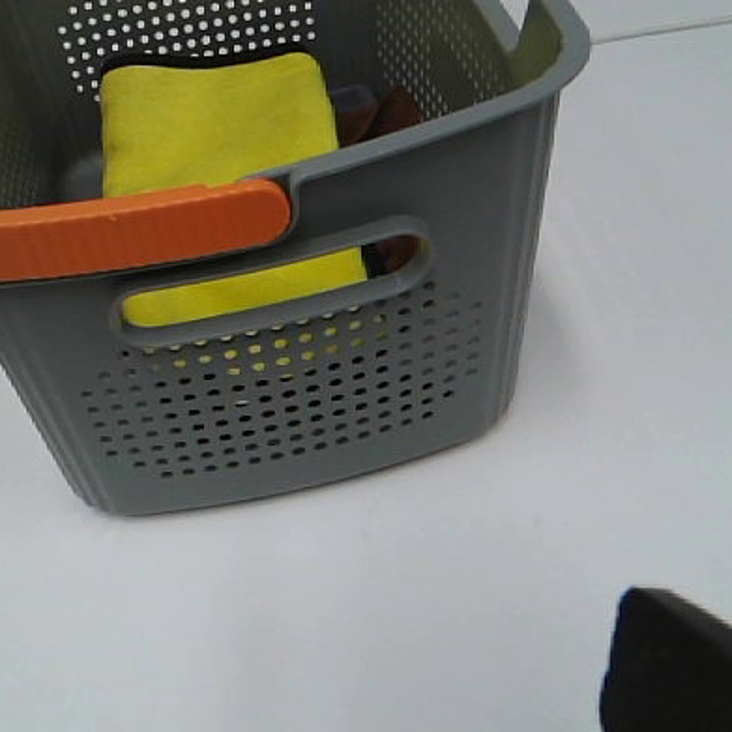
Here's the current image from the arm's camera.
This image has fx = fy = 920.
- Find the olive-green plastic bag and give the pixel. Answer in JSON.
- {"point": null}
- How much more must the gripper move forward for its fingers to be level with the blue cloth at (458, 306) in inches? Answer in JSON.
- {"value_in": null}
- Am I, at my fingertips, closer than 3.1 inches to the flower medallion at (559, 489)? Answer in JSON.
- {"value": null}
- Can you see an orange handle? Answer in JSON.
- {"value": true}
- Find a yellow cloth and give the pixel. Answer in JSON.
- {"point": [218, 131]}
